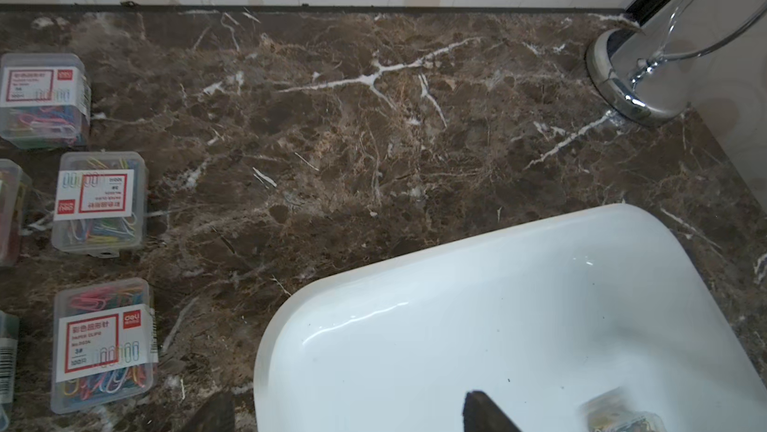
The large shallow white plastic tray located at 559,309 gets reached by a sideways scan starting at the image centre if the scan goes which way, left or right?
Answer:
right
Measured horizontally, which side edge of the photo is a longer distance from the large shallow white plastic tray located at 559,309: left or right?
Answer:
left
